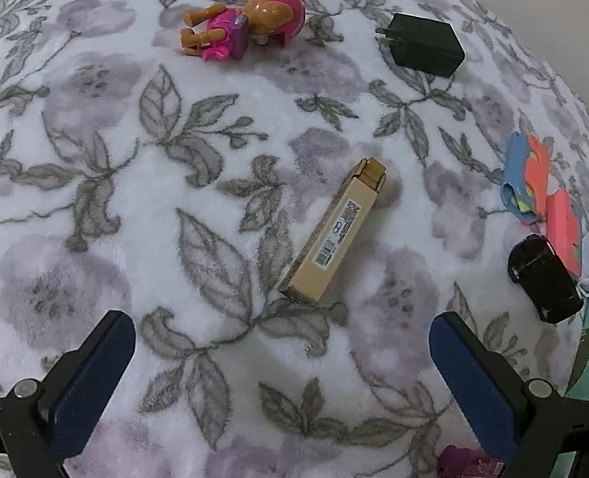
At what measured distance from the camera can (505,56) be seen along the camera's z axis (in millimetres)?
286

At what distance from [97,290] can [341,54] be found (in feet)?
0.700

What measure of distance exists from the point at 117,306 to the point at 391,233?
146 millimetres

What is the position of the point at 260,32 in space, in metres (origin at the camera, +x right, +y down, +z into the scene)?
(-0.020, -0.128, 0.188)

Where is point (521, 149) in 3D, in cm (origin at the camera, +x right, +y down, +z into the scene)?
(17.5, -6.5, 22.0)

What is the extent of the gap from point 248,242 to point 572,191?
0.997 ft

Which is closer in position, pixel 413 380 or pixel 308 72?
pixel 413 380

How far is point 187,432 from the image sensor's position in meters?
0.135

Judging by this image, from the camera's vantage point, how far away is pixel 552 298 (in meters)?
0.190

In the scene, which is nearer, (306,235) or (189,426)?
(189,426)

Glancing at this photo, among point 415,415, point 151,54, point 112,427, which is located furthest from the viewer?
point 151,54

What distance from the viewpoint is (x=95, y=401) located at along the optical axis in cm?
7.6

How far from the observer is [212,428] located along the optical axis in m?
0.138

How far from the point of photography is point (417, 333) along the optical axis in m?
0.176

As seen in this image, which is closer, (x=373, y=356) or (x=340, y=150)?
(x=373, y=356)

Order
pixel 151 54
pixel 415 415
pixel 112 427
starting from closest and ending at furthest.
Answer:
pixel 112 427
pixel 415 415
pixel 151 54

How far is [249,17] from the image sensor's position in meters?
0.179

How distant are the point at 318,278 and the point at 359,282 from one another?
0.035m

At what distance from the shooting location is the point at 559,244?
20.5cm

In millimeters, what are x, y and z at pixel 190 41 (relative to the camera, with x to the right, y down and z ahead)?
(-59, -113, 171)

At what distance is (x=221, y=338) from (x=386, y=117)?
0.166 meters

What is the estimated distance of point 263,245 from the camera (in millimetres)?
168

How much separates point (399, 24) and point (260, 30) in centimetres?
11.0
